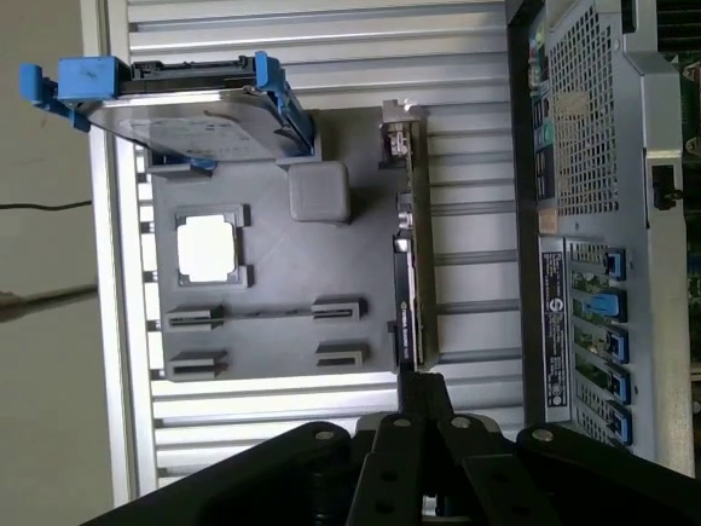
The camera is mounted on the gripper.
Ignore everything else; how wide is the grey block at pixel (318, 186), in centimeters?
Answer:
About 2.9 cm.
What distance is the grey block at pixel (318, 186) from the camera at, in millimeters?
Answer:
About 234 mm.
